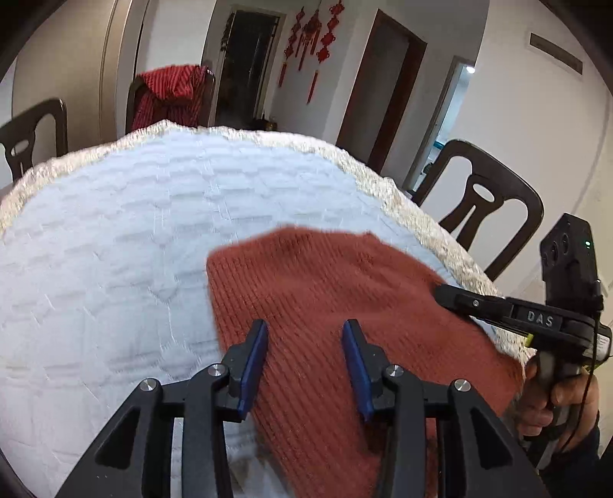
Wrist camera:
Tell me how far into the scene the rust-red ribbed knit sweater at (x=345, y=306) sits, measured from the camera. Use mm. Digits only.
146
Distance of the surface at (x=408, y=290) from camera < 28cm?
Yep
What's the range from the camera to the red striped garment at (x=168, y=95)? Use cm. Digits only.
60.9
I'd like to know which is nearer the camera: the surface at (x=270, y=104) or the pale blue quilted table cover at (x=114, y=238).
pale blue quilted table cover at (x=114, y=238)
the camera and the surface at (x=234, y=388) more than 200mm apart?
Nope
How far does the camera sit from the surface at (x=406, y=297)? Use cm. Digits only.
16.2
